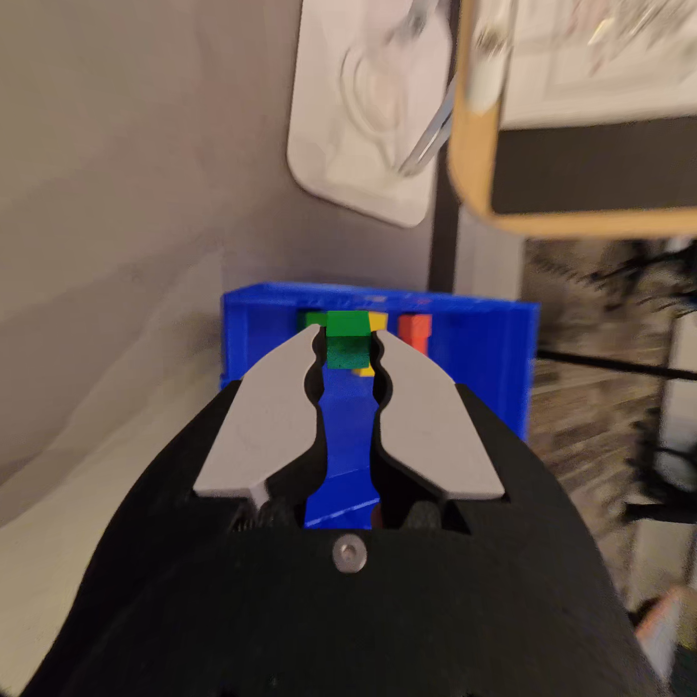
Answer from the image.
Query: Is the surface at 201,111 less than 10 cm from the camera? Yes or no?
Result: no
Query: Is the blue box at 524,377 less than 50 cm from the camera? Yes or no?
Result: yes
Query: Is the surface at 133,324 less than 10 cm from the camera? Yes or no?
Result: no
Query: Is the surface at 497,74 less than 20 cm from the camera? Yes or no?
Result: yes
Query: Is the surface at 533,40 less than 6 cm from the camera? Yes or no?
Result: no
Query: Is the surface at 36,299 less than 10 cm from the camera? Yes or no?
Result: no
